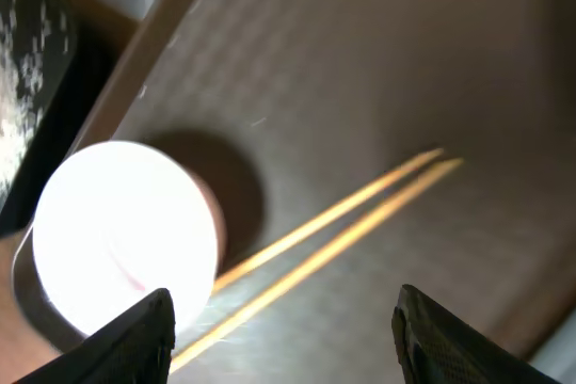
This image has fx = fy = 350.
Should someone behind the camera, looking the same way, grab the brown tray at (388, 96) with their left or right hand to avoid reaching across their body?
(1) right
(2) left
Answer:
(1) right
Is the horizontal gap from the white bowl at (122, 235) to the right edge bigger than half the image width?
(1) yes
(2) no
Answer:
(1) yes
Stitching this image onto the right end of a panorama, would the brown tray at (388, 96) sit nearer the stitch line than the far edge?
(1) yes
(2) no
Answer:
(2) no
